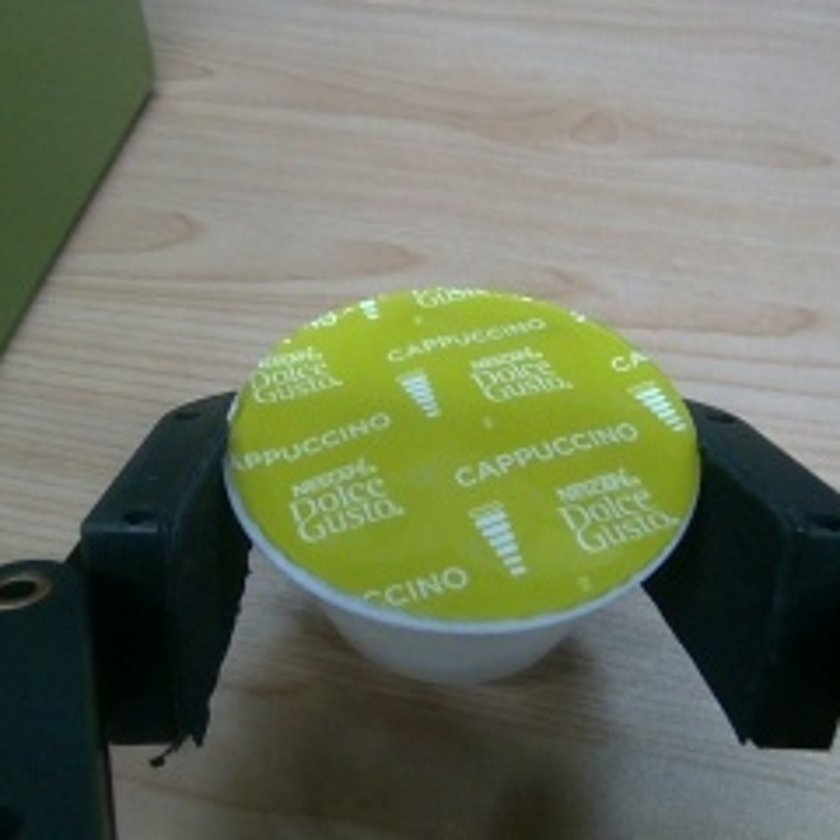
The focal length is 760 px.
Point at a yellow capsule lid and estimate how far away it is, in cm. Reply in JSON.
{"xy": [463, 467], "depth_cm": 7.5}
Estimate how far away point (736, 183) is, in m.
0.18
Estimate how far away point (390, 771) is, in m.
0.11
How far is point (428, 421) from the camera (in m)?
0.08
